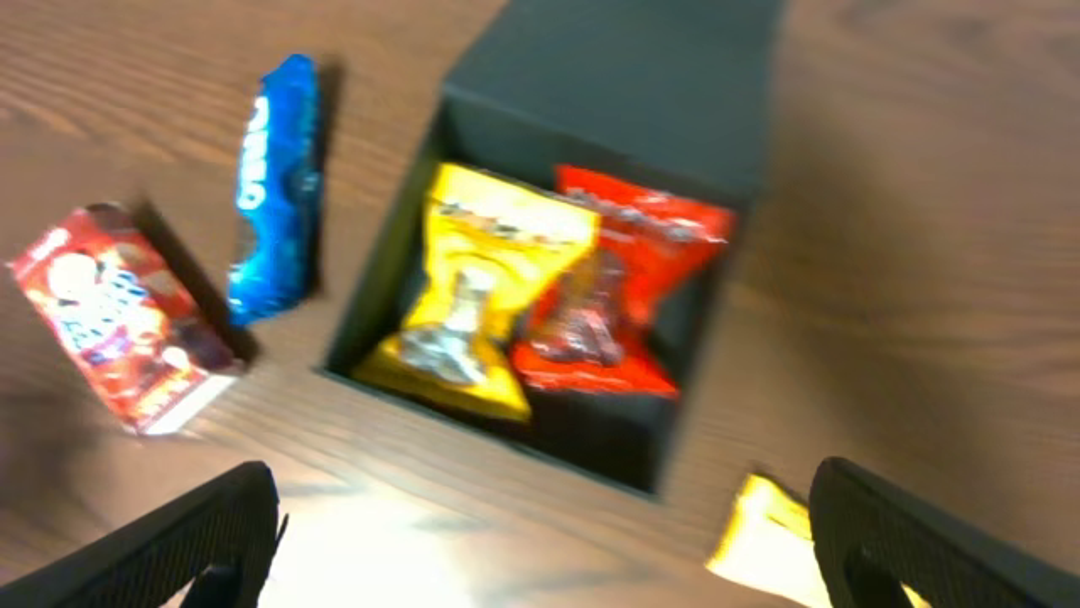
To swap the places of the blue packet at [279, 179] and the yellow packet at [508, 235], which way in the image must the yellow packet at [508, 235] move, right or left?
left
If this photo were rotated a full 360 degrees, would the blue packet at [279, 179] end up to the right or left of the yellow packet at [508, 235]?
left
